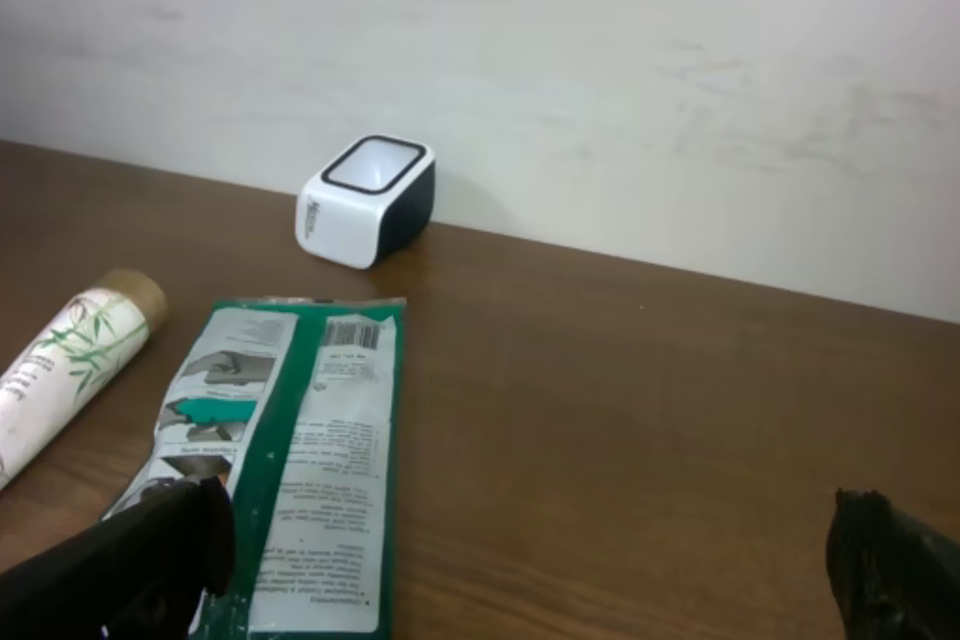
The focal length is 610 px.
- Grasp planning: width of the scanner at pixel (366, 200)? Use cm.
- roughly 11.9 cm
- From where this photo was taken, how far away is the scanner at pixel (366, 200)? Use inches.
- roughly 20.7 in
